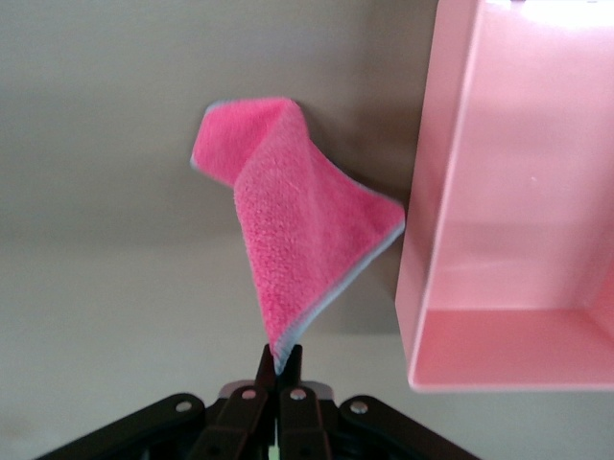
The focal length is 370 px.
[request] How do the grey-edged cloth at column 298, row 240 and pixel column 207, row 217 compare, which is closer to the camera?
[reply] the grey-edged cloth at column 298, row 240
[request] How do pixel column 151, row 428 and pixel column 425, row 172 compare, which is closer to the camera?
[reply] pixel column 151, row 428
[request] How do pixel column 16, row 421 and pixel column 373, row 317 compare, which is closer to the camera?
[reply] pixel column 373, row 317
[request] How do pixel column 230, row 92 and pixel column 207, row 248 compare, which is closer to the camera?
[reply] pixel column 230, row 92
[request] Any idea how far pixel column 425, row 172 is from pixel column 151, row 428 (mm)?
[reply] 253mm
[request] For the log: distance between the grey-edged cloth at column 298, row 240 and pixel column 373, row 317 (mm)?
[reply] 281mm
